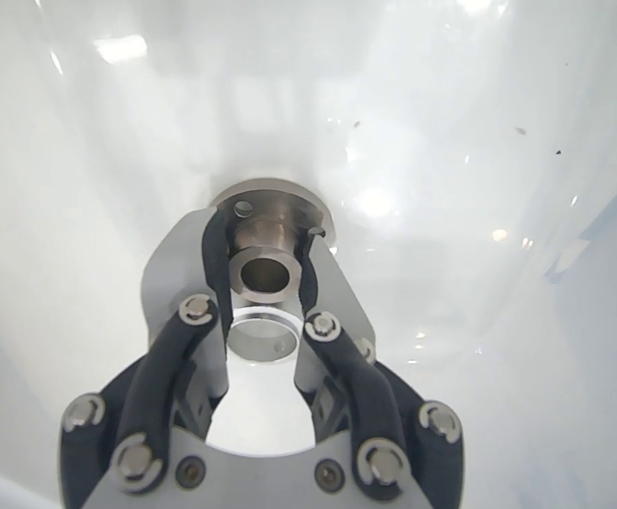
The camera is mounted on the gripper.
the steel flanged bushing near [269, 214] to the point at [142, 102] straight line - 5.9 cm
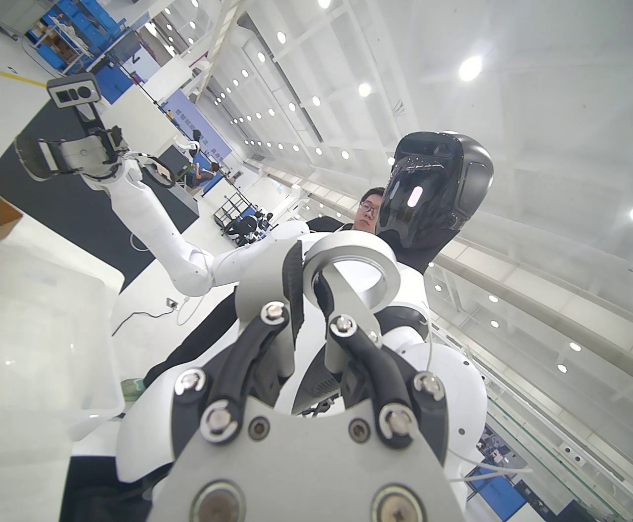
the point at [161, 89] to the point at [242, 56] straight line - 245.1 cm
